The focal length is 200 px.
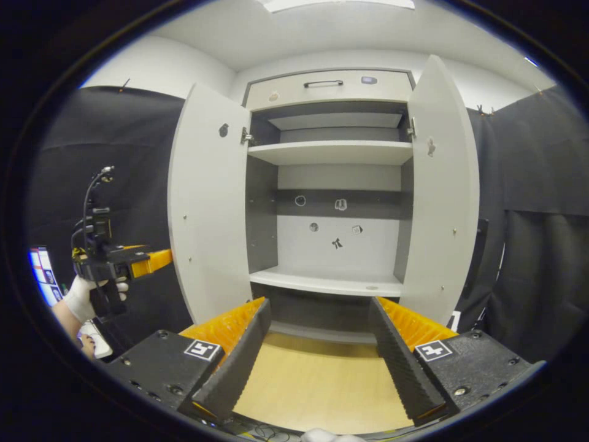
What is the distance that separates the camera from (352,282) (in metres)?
0.635

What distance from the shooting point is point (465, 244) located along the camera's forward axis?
174mm

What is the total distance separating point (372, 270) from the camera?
2.564ft

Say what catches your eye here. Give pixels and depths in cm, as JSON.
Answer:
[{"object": "shoe cabinet", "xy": [329, 184], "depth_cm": 79.2}, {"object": "shut drawer", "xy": [329, 89], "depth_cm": 44.9}]

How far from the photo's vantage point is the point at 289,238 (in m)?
0.883

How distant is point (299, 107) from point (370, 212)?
0.528 m

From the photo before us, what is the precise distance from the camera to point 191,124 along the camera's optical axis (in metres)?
0.328

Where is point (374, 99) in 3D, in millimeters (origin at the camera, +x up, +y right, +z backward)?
(388, 207, -414)

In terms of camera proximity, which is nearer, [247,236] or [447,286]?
[447,286]

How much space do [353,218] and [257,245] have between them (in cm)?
40.3

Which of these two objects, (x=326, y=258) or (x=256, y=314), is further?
(x=326, y=258)

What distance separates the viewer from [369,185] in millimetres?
740

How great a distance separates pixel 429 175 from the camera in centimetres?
31.1

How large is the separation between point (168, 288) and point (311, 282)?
99.7cm

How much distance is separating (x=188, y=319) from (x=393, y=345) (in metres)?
1.401

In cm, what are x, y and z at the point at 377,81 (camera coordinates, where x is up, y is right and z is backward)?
(46.7, 22.3, -39.9)

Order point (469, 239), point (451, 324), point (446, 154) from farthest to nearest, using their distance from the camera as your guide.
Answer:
point (451, 324)
point (446, 154)
point (469, 239)

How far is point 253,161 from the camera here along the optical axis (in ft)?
2.005
